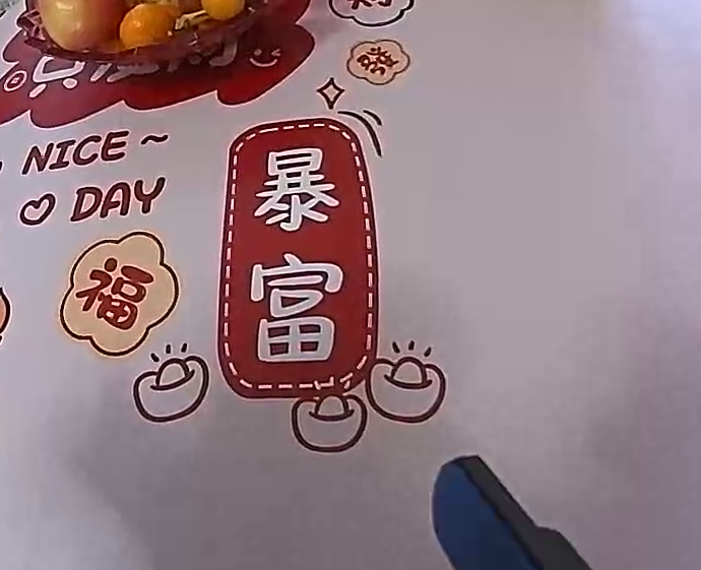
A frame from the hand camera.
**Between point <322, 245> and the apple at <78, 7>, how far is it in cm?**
24.6cm.

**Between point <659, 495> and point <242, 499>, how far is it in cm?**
22.2cm.

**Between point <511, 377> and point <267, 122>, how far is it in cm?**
25.0cm.

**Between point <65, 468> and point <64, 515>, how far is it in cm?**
2.8cm.

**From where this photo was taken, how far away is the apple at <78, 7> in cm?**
38.5cm.

